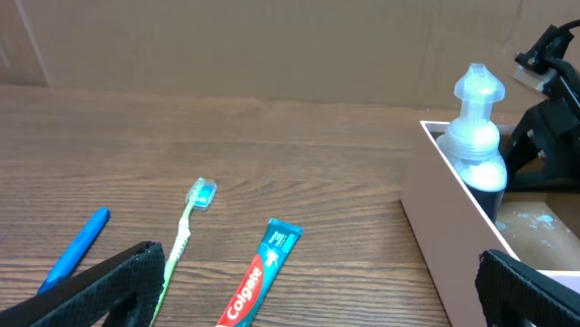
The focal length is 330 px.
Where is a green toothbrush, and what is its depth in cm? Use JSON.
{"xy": [202, 191], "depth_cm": 35.8}
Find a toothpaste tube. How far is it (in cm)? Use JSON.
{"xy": [283, 234], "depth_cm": 31.5}
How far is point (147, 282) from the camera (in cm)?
8.7
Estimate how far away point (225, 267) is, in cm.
28.7
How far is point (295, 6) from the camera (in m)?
0.53
